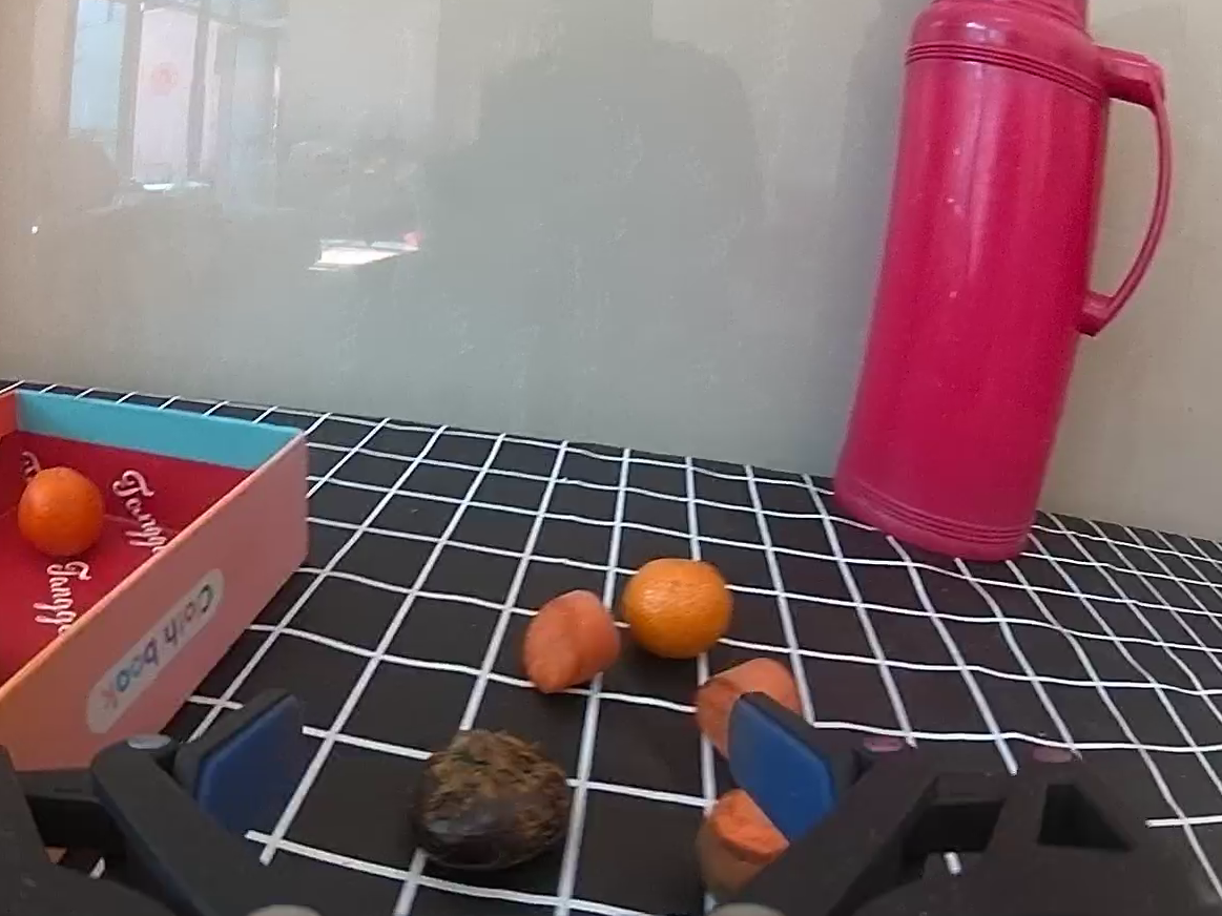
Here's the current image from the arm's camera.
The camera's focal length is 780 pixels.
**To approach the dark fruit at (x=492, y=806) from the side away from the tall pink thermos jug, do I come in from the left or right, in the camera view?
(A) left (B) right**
(A)

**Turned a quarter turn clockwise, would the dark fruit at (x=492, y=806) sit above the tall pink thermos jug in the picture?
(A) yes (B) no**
(A)

